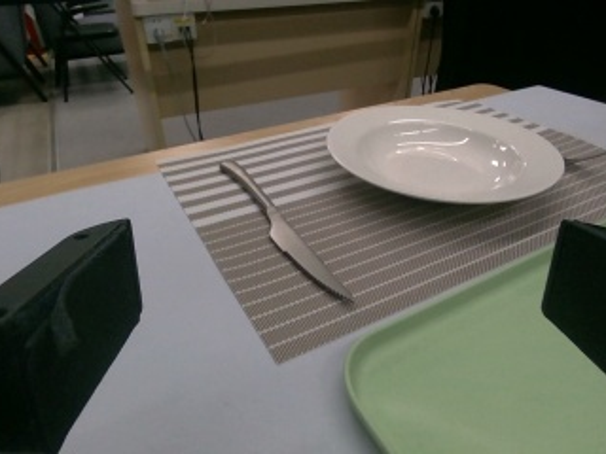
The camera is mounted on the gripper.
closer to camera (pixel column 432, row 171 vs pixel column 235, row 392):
Pixel column 235, row 392
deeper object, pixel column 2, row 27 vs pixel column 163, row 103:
Pixel column 2, row 27
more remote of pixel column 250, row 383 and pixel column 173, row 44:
Pixel column 173, row 44
